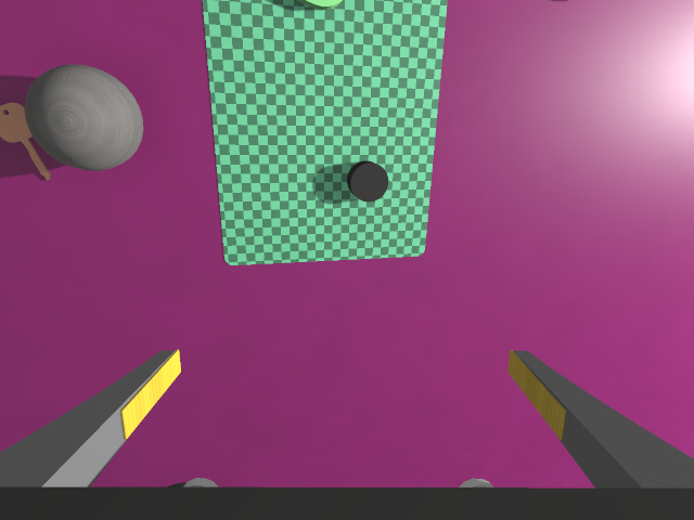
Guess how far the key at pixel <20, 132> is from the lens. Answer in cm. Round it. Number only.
33
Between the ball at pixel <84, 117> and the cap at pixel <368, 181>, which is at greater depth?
cap
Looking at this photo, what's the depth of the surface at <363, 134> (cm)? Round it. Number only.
38
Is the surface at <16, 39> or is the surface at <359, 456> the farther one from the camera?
surface at <359, 456>
